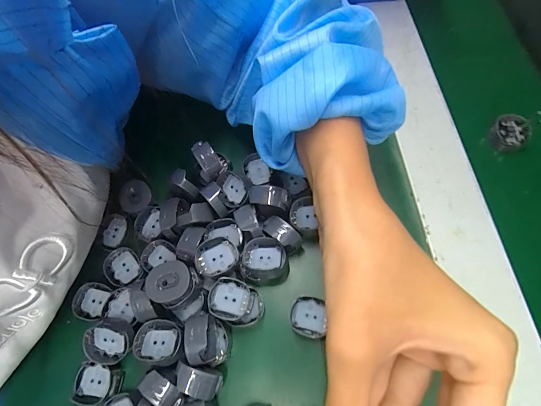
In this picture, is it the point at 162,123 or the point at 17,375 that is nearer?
the point at 17,375

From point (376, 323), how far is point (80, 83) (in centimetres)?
16.0

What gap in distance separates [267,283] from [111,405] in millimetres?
122

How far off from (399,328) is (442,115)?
208mm

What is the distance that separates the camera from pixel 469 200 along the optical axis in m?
0.231

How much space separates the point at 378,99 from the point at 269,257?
118 mm

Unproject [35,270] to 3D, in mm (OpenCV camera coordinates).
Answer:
(-129, 37, 173)

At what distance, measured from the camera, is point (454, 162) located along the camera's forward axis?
243mm

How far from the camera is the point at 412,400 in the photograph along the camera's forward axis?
140 mm

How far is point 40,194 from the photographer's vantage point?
165mm

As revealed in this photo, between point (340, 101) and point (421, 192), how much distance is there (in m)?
0.119

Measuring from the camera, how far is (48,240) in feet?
0.574

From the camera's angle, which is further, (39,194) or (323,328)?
(323,328)

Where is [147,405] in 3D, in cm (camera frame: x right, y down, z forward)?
(-7.0, 11.6, 18.1)

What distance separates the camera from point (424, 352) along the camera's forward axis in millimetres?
143

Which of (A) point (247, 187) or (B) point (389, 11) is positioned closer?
(A) point (247, 187)

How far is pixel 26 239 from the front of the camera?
0.539ft

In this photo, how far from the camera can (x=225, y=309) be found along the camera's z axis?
200 millimetres

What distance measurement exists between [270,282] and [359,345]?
10.8 cm

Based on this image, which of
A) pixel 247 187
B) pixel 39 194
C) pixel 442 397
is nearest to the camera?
pixel 442 397

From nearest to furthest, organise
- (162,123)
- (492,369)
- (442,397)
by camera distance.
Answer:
1. (492,369)
2. (442,397)
3. (162,123)

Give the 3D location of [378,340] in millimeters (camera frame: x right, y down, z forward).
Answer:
(39, 50, 115)

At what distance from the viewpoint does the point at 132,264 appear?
9.16 inches
